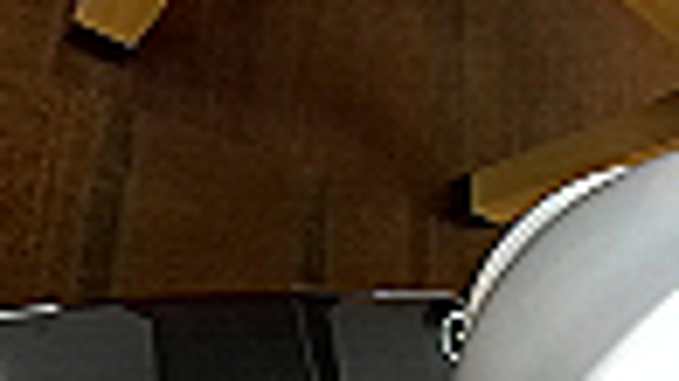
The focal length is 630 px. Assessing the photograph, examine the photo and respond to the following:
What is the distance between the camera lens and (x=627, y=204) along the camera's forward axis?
115mm

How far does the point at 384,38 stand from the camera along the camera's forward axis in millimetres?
1210

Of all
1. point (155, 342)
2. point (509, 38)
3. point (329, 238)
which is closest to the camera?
point (155, 342)

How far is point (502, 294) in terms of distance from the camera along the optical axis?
0.422ft

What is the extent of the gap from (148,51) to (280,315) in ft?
1.570

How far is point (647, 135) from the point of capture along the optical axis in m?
0.835

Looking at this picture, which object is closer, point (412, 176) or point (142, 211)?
point (142, 211)

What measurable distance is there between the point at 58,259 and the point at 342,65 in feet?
1.912

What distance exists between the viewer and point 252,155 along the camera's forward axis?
989 millimetres

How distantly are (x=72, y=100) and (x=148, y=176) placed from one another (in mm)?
137

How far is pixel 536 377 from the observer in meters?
0.104

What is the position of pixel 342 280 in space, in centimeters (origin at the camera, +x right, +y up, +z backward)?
(0.6, -14.8, -101.7)

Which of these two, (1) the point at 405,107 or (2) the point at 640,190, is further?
(1) the point at 405,107

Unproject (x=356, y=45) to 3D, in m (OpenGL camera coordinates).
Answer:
(0.032, 0.263, -1.170)

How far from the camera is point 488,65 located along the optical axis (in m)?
1.340

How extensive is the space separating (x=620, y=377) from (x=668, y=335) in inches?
0.61

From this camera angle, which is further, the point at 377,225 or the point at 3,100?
the point at 377,225

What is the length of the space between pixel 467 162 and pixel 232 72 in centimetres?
48.8

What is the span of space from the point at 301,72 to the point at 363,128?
0.143 metres

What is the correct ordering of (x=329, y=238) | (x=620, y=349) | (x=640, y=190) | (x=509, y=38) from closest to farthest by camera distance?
(x=620, y=349), (x=640, y=190), (x=329, y=238), (x=509, y=38)

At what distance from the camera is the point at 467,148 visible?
124.0 cm

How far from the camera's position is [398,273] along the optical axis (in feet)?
3.540

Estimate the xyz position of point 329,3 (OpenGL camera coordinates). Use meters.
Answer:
(-0.018, 0.336, -1.166)
